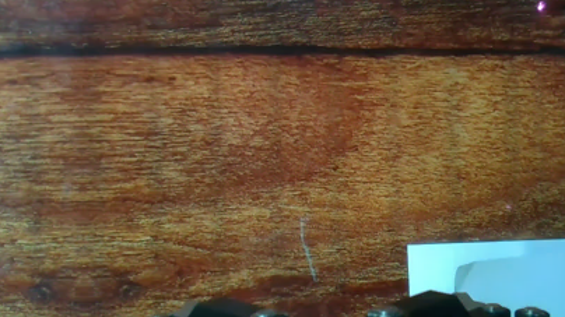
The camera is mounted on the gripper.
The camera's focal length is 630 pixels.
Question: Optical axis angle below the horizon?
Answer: 85 degrees

